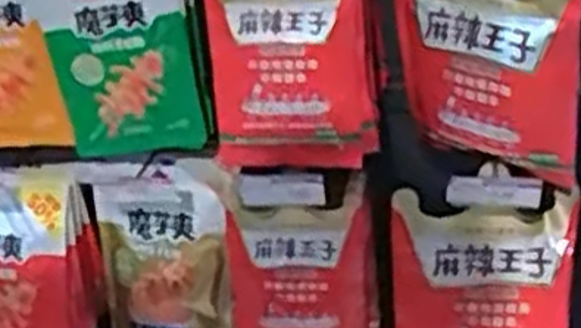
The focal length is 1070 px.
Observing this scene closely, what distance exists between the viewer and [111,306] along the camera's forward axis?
1454 millimetres

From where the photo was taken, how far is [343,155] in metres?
1.27

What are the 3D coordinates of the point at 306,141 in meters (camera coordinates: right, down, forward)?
(0.019, -0.026, 1.262)

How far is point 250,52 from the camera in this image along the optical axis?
123.3cm

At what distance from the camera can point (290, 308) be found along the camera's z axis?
4.519 ft

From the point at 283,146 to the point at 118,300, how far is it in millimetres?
352

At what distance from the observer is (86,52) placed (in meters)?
1.27

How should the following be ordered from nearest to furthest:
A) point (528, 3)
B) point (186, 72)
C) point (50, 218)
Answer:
point (528, 3) < point (186, 72) < point (50, 218)

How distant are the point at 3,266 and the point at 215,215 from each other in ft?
1.00

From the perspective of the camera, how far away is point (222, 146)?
1.30m

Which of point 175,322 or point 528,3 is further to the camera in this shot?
point 175,322

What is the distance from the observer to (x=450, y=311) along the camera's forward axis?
1364mm

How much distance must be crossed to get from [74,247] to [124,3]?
37.5 cm

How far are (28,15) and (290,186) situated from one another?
36.9cm

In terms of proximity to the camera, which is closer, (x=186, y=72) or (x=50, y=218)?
(x=186, y=72)

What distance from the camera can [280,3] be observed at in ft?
4.03

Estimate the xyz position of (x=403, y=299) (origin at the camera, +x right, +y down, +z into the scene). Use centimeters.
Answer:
(14.4, 17.2, 136.5)

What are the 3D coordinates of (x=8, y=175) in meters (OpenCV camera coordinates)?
(-0.361, 0.015, 1.373)

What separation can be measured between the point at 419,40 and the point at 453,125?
0.12m

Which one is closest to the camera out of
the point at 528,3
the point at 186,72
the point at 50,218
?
the point at 528,3

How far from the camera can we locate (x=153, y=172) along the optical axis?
54.14 inches

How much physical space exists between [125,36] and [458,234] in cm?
47.0

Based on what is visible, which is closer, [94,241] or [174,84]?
[174,84]
